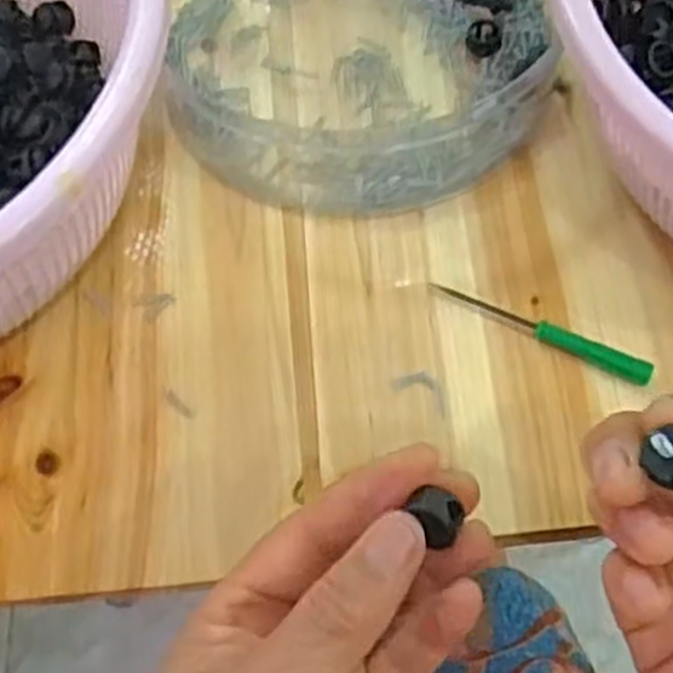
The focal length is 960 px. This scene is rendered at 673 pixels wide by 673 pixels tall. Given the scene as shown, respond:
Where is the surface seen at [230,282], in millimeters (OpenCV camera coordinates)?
(-46, -23, 420)

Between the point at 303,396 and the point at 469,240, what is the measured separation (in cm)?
10.3

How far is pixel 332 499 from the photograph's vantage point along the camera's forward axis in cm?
27.2

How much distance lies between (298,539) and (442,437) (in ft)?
0.387

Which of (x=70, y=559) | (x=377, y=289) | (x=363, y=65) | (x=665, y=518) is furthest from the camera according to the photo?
(x=363, y=65)

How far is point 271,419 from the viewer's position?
1.270 feet

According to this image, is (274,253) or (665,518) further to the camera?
(274,253)

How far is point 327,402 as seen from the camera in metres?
0.388

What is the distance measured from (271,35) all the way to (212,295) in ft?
0.501

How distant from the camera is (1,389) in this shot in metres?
0.400

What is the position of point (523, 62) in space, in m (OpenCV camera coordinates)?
(0.089, -0.131, 0.454)

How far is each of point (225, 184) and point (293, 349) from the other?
0.299 feet

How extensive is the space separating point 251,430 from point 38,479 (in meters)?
0.083

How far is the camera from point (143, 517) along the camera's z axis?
0.371 metres

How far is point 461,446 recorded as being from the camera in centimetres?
37.4

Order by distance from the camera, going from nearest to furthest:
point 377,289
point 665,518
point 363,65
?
point 665,518, point 377,289, point 363,65

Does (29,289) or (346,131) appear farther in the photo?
(346,131)

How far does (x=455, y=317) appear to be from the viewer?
1.320 ft

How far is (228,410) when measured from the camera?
390 mm

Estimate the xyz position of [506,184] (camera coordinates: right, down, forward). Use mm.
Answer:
(78, -69, 433)

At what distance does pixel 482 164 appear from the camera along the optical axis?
1.415 ft

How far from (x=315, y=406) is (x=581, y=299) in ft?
0.403

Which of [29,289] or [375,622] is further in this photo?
[29,289]
